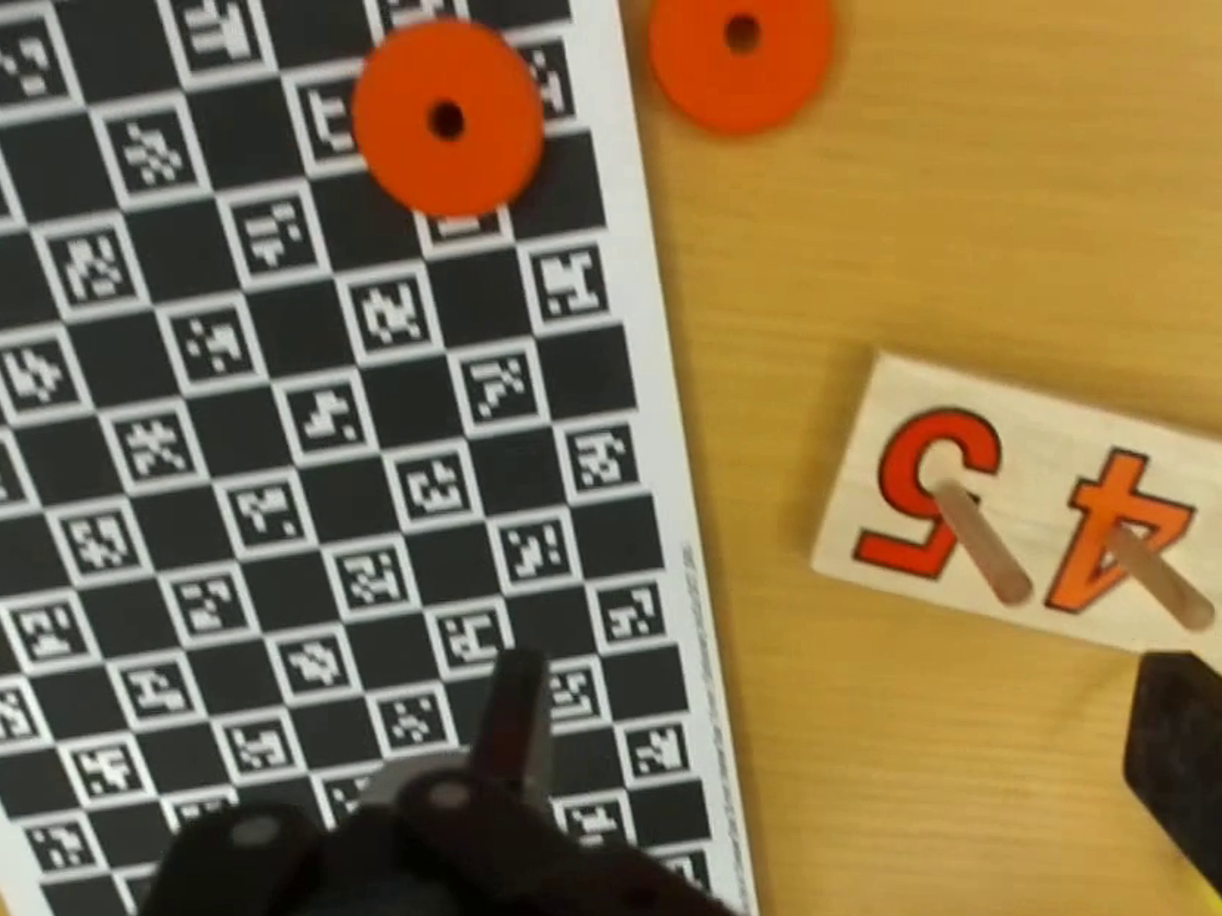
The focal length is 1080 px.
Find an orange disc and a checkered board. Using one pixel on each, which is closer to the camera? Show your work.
Orange disc: at (448, 105), depth ≈ 21.7 cm
Checkered board: at (231, 426), depth ≈ 24.6 cm
Depths: 21.7 < 24.6
Answer: orange disc
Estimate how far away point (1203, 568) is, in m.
0.255
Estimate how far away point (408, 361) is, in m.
0.242
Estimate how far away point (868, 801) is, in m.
0.296
